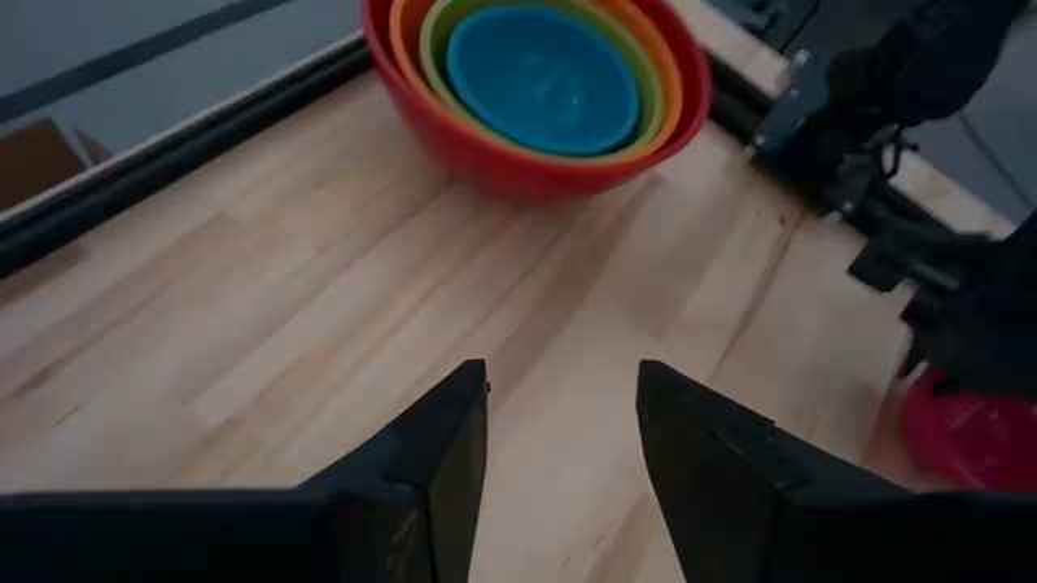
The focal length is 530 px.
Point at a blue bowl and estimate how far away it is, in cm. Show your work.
Position in the image: (538, 73)
Endpoints: (451, 37), (636, 122)
Size in pixels = √((636 - 451)² + (122 - 37)²) = 204 px
Physical size ≈ 15.4 cm
Depth = focal length · physical size / size in pixels = 530 · 15.4 / 204 = 40.0 cm
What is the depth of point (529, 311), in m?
0.395
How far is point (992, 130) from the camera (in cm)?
240.7
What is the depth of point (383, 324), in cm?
35.9
